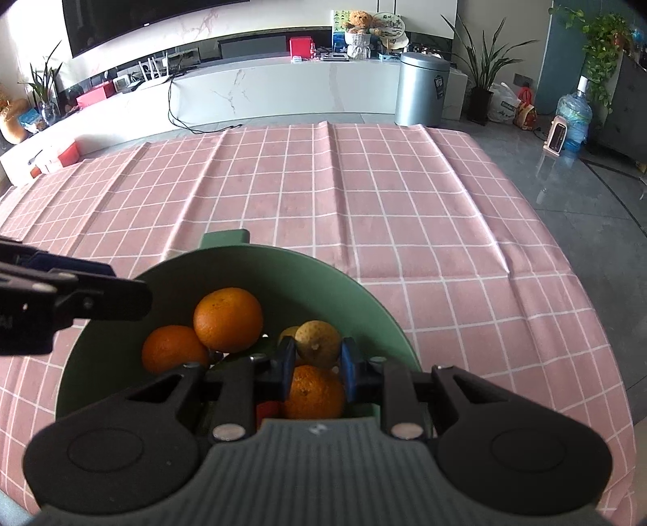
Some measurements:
The distance from the camera to the pink checked cloth at (364, 194) is 337 millimetres.
The camera sees the point at (419, 287) at a depth of 251 millimetres.
The camera sees the point at (111, 95) at a depth of 1335 millimetres.
The point at (508, 159) sits 1244 millimetres from the camera.
Measured from the camera, the point at (571, 206) is 1017 millimetres away.
From the camera's viewpoint, the closer of the point at (377, 85) and the point at (399, 240) is the point at (399, 240).
Measured from the camera, the point at (85, 399) is 125 millimetres away.
